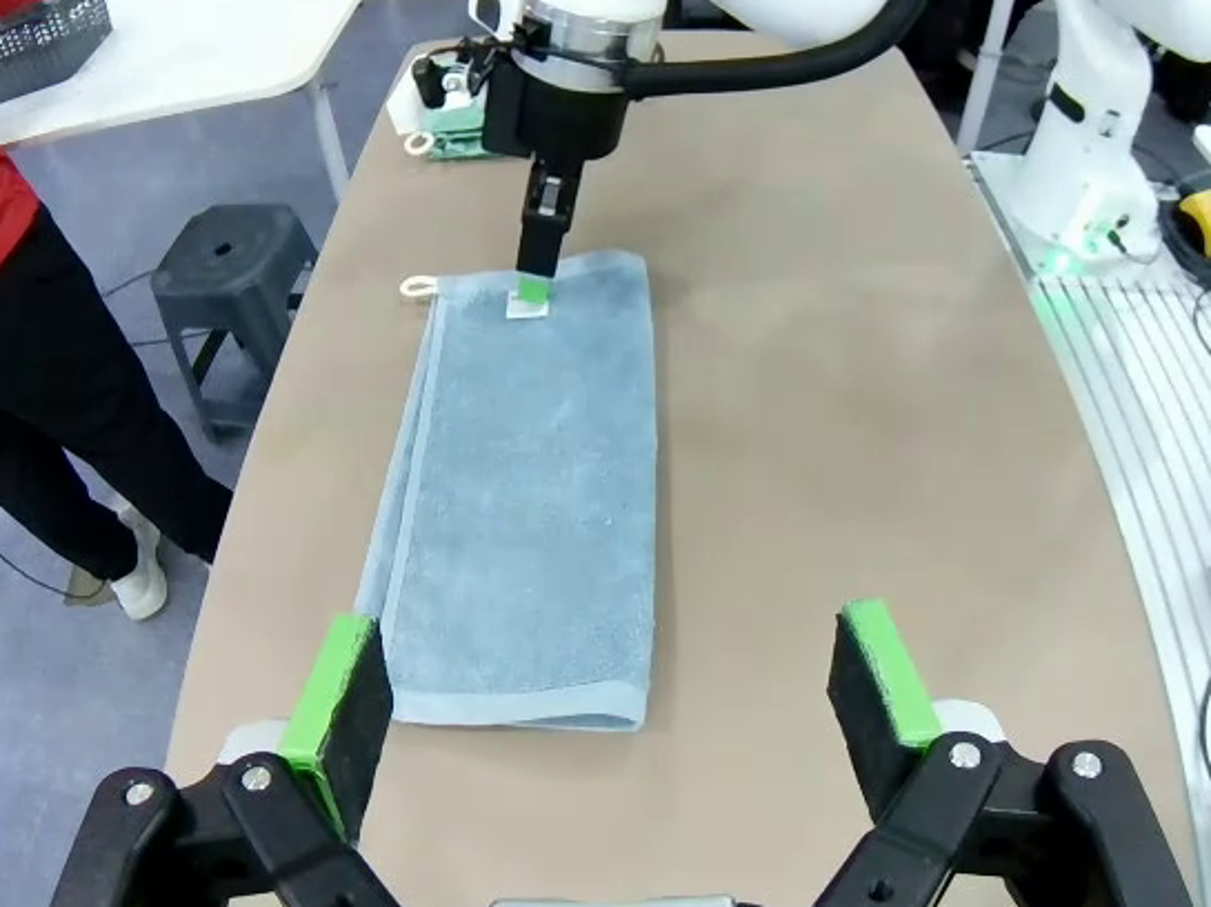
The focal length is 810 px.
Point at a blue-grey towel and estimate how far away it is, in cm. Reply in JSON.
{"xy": [509, 572], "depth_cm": 46.7}
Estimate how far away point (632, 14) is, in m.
0.422
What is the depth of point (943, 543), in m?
0.470
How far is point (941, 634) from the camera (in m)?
0.432
